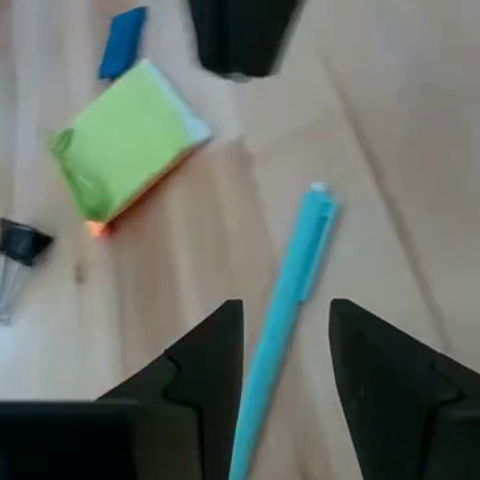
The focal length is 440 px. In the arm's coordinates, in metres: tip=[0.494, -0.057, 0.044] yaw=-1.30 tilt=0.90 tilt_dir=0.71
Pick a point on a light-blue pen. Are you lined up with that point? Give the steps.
Light-blue pen: pixel (286, 295)
Going straight down, the gripper lands at: (342, 351)
Gap right in the picture ≈ -0.017 m
Gap up in the picture ≈ 0.020 m
Picture right, in the arm's axes = (cos(yaw), sin(yaw)) = (cos(-1.30), sin(-1.30)) = (0.267, -0.964)
Picture up, in the arm's axes = (-sin(yaw), cos(yaw)) = (0.964, 0.267)
Move = gap right · picture right + gap up · picture up = -0.017 · (0.267, -0.964) + 0.020 · (0.964, 0.267) = (0.015, 0.022) m
Goal = tip + move = (0.494, -0.057) + (0.015, 0.022) = (0.509, -0.035) m
Distance to move = √(0.015² + 0.022²) = 0.027 m
Lined up (within 0.02 m)? 0.027 ≥ 0.02, so no
